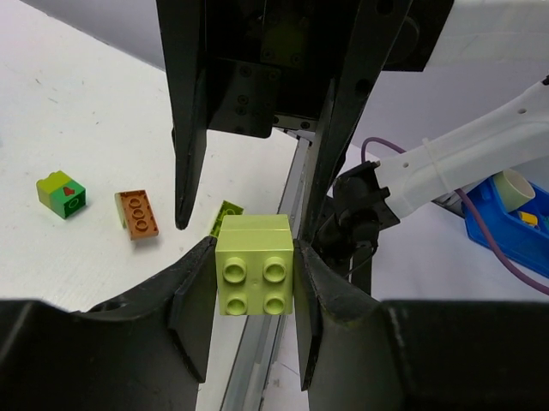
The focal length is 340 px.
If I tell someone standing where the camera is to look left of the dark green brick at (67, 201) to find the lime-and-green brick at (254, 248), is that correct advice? no
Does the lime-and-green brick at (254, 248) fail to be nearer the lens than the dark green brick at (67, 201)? no
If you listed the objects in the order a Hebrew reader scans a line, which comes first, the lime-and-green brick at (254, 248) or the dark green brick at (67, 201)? the lime-and-green brick
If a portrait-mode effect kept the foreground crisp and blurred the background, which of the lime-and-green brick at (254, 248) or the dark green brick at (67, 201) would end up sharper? the lime-and-green brick
